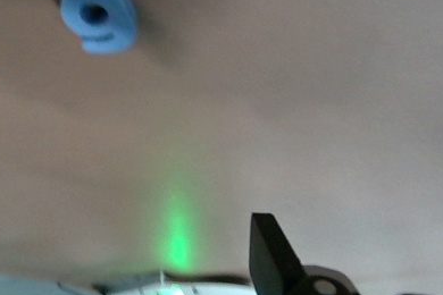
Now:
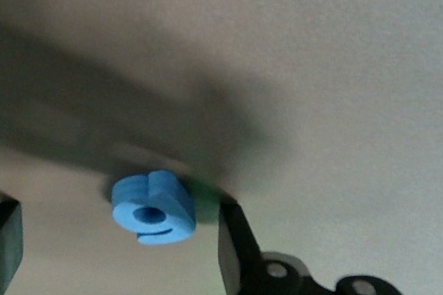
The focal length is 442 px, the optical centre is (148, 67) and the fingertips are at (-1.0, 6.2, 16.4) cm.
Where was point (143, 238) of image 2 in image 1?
[86, 44]
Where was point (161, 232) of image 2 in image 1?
[103, 37]
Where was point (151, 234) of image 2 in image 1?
[94, 39]
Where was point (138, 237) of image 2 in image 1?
[82, 42]
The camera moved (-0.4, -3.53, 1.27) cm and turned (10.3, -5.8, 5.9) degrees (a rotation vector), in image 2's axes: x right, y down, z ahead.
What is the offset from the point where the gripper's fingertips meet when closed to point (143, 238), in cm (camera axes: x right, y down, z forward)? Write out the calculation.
In image 1: (86, 44)
Lens distortion: small
Corrected for the turn = (86, 44) rotated by (-10.3, 5.8, -5.9) degrees = (133, 128)
Disparity in y = 128 − 238 = -110 px
Pixels from centre = 128 − 67 = 61 px
Depth = (focal length × move down − pixels from centre × move ahead) / disparity = (442 × (-3.53) − 61 × 1.27) / (-110) = (-1560.26 − 77.47) / (-110) = -1637.73 / (-110) = 14.9 cm
Right of the camera = (x − centre x) × depth / focal length = (143 − 148) × 14.9 / 442 = -0.2 cm
Down from the camera = (y − centre y) × depth / focal length = (238 − 67) × 14.9 / 442 = 5.8 cm
From the fingertips = (right, down, depth) − fingertips = (-0.2, 5.8, 14.9) − (-1.0, 6.2, 16.4) = (0.8, -0.4, -1.5) cm
Between the fingers? yes
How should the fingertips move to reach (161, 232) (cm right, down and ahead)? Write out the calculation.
In image 1: (103, 37)
Lens distortion: small
Corrected for the turn = (103, 37) rotated by (-10.3, 5.8, -5.9) degrees = (149, 119)
Disparity in y = 119 − 232 = -113 px
Pixels from centre = 119 − 67 = 52 px
Depth = (focal length × move down − pixels from centre × move ahead) / disparity = (442 × (-3.53) − 52 × 1.27) / (-113) = (-1560.26 − 66.04) / (-113) = -1626.3 / (-113) = 14.4 cm
Right of the camera = (x − centre x) × depth / focal length = (161 − 148) × 14.4 / 442 = 0.4 cm
Down from the camera = (y − centre y) × depth / focal length = (232 − 67) × 14.4 / 442 = 5.4 cm
From the fingertips = (right, down, depth) − fingertips = (0.4, 5.4, 14.4) − (-1.0, 6.2, 16.4) = (1.4, -0.8, -2.0) cm
Between the fingers? yes
